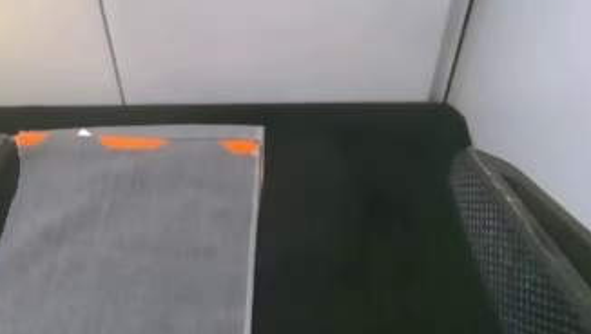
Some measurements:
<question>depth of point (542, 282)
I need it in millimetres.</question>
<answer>around 100 mm</answer>
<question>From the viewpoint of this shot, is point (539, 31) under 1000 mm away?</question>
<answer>yes</answer>
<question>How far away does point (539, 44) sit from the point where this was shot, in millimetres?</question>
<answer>around 579 mm</answer>
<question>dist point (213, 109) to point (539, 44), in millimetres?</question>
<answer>around 386 mm</answer>
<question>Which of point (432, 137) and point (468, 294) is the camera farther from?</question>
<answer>point (432, 137)</answer>
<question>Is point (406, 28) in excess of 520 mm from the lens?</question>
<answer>yes</answer>
